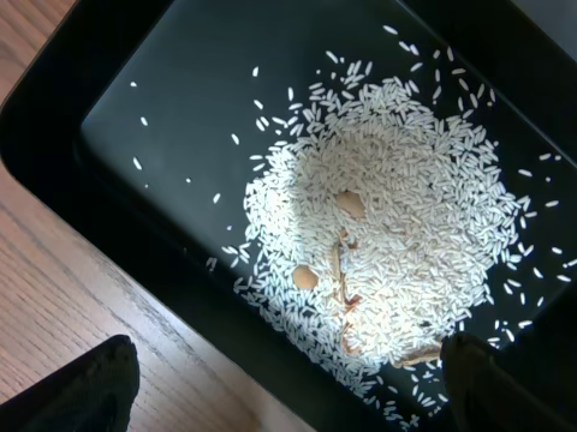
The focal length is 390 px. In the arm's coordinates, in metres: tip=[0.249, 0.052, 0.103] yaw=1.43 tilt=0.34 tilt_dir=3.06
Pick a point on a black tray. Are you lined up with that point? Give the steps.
Black tray: at (135, 220)
Going straight down, the gripper lands at: (289, 257)
Error right in the image: about -0.081 m
Error up in the image: about 0.018 m
Image right, in the arm's axes = (cos(yaw), sin(yaw)) = (cos(1.43), sin(1.43)) = (0.140, 0.990)
Image up, in the arm's axes = (-sin(yaw), cos(yaw)) = (-0.990, 0.140)
Move = error right * image right + error up * image up = -0.081 * (0.140, 0.990) + 0.018 * (-0.990, 0.140) = (-0.029, -0.078) m
Target = tip + move = (0.249, 0.052) + (-0.029, -0.078) = (0.220, -0.026) m
Length of the move = sqrt((-0.029)^2 + (-0.078)^2) = 0.083 m
Lined up (within 0.02 m)? 0.083 >= 0.02, so no
